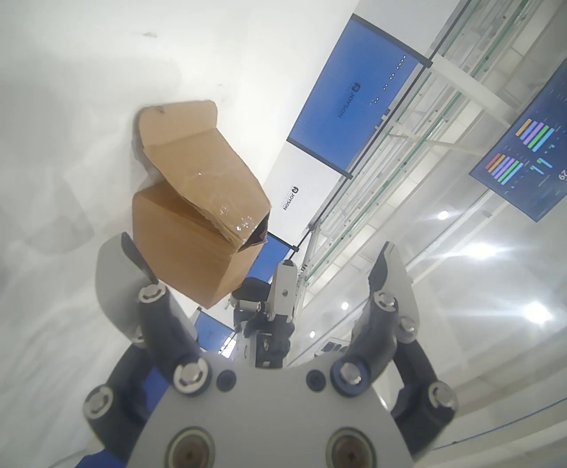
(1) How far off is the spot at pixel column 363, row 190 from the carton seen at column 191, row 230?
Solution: 4.533 meters
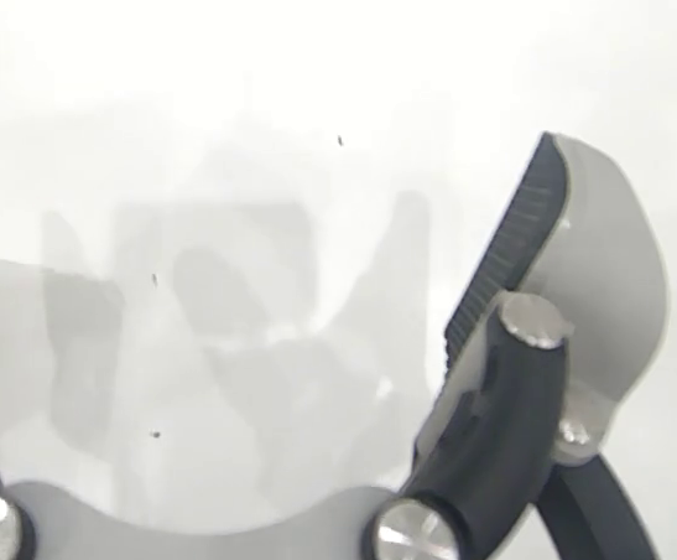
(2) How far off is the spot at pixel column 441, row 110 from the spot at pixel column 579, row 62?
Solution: 0.047 meters
